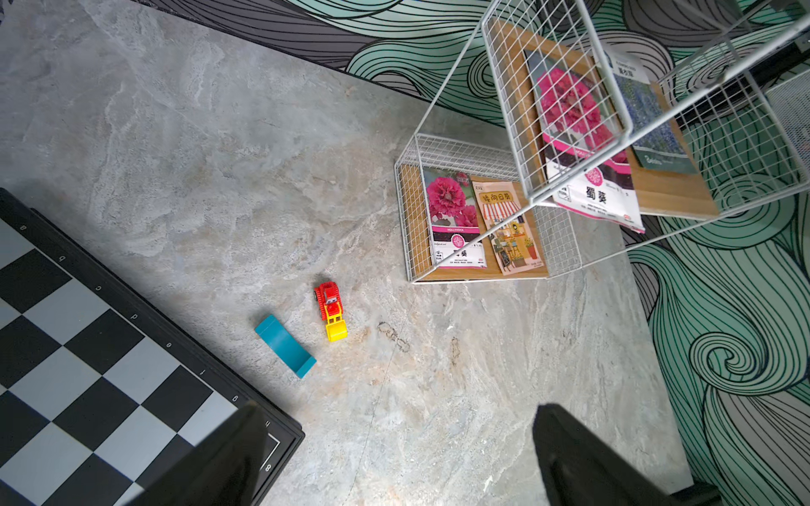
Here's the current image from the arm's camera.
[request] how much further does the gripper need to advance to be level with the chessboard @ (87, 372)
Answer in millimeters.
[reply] Roughly 118 millimeters ahead of the tips.
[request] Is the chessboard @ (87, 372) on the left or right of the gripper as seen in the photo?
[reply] That's left.
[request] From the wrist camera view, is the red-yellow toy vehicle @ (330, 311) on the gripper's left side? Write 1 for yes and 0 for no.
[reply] 1
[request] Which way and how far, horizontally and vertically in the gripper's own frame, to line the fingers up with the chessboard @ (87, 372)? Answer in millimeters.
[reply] The alignment correction needed for the chessboard @ (87, 372) in the tool frame is 275 millimeters to the left and 109 millimeters down.
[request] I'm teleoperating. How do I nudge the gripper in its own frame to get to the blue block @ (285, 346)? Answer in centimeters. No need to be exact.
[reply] The hand-frame displacement from the fingertips to the blue block @ (285, 346) is 14 centimeters to the left, 16 centimeters down and 20 centimeters forward.
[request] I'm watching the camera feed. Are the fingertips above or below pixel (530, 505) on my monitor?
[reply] The fingertips appear above pixel (530, 505) in the image.
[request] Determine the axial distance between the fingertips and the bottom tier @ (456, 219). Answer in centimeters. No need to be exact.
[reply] I'd say 42 centimeters.
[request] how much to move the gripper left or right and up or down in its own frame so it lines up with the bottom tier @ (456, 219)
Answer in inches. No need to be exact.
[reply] Aligning the claw with the bottom tier @ (456, 219) in the tool frame takes 4 inches to the right and 3 inches down.
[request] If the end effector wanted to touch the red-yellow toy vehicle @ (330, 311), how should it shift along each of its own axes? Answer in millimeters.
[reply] Go 89 millimeters to the left, 135 millimeters down and 235 millimeters forward.
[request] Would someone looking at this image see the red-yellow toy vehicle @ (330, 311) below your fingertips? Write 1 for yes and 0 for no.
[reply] 0.
